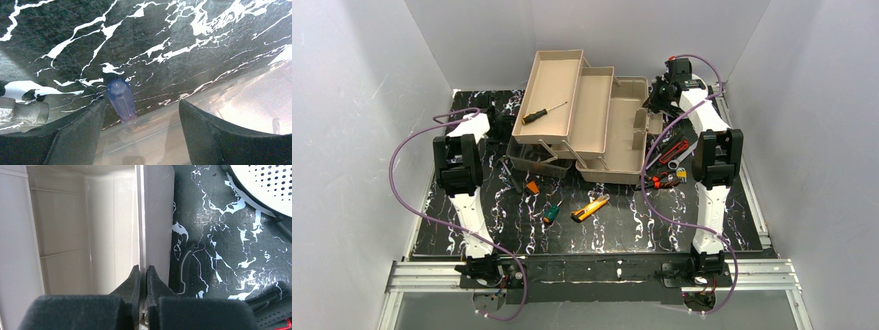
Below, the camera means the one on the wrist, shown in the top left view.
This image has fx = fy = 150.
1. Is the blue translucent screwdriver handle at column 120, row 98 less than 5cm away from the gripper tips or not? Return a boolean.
true
